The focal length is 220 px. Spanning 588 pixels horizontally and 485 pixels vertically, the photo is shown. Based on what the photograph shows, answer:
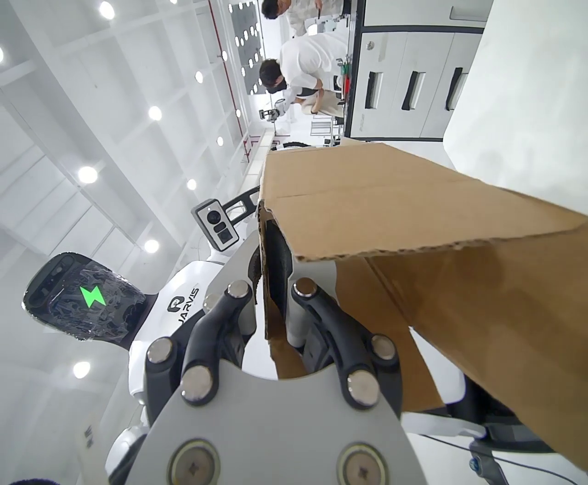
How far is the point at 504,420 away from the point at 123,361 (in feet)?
17.896

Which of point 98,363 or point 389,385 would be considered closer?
point 389,385

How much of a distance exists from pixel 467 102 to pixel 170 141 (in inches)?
221.82

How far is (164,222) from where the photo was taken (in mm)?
4562

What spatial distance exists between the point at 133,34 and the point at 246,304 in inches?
256.01

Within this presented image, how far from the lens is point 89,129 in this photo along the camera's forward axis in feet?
11.508

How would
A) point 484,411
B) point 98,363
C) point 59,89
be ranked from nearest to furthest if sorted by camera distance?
1. point 484,411
2. point 59,89
3. point 98,363

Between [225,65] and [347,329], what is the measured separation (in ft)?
27.631

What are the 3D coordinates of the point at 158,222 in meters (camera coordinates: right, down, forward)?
(-2.664, -0.305, 4.519)

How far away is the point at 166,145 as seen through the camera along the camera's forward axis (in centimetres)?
480.7

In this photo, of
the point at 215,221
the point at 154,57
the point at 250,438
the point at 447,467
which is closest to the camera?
the point at 250,438

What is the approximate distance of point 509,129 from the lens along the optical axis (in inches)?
12.60

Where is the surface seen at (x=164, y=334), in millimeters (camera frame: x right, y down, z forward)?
(-217, 168, 383)

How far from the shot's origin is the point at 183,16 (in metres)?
4.867

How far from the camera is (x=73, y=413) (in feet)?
10.744

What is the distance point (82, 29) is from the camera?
3.300 meters

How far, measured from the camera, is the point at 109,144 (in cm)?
378.4

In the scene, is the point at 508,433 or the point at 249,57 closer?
the point at 508,433

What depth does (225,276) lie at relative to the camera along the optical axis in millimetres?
100

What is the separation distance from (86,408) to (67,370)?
30.28 inches

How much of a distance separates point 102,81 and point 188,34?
266.0cm

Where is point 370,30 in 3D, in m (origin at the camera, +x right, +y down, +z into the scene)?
(0.251, -0.629, 0.627)
